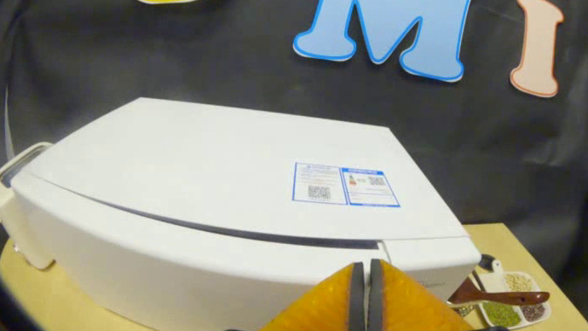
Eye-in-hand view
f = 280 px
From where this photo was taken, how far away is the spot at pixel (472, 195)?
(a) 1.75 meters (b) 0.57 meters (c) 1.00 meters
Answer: b
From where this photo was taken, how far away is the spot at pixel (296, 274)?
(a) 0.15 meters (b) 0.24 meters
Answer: a
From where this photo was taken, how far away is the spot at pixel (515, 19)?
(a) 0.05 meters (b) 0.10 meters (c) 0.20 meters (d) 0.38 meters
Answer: d
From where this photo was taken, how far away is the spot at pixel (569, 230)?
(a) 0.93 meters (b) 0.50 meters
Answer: b
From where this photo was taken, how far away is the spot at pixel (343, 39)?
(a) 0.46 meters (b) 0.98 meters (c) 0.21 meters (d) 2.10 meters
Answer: a
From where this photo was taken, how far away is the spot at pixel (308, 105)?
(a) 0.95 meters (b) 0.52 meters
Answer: b
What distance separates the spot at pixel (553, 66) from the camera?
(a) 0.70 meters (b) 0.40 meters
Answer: b
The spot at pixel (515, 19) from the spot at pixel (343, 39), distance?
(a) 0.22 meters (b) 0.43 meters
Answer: b
